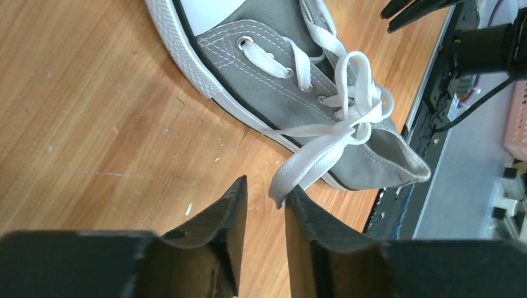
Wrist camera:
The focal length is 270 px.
Q: In the approach direction, what's the distance between the fingertips and the shoe at pixel (256, 49) in inches? A rough figure will do. Leave out the unit.
A: 2
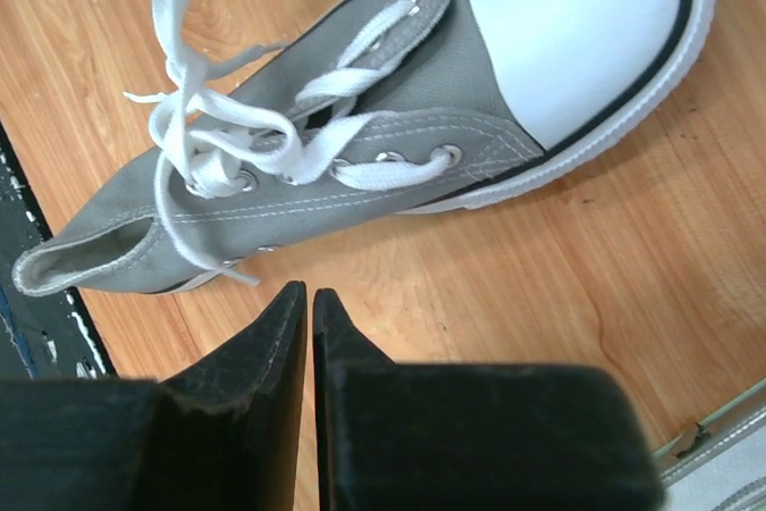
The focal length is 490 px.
Q: In the approach direction, what's the distance between the fingertips and the smooth white rubber toe cap at pixel (575, 22) in inches? A rough figure will do. Leave out the unit.
A: 2
